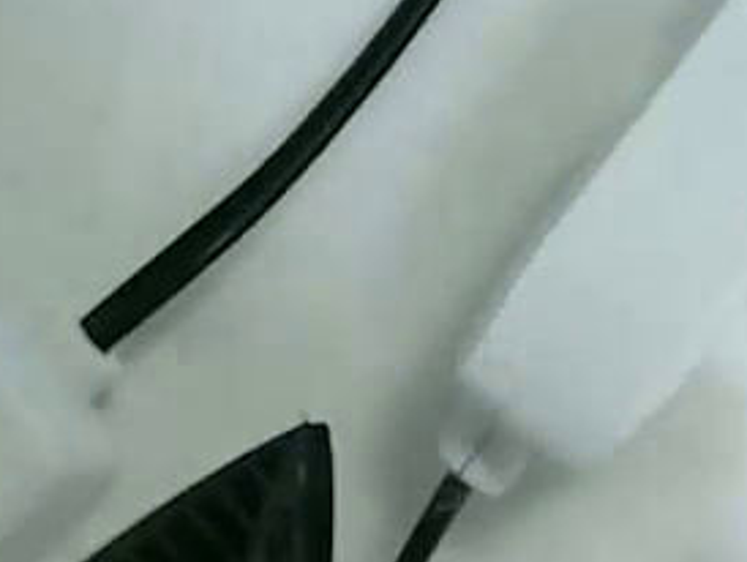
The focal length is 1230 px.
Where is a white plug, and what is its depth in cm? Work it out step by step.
Pixel: (669, 252)
Edge pixels: (588, 180), (740, 299)
Span in the image = √((740 - 588)² + (299 - 180)²) = 193 px
Real span ≈ 2.0 cm
Depth = focal length × real span / span in the image = 1230 × 2.0 / 193 = 12.7 cm
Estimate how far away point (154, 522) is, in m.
0.12
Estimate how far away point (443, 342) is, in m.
0.15
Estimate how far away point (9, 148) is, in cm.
16.7
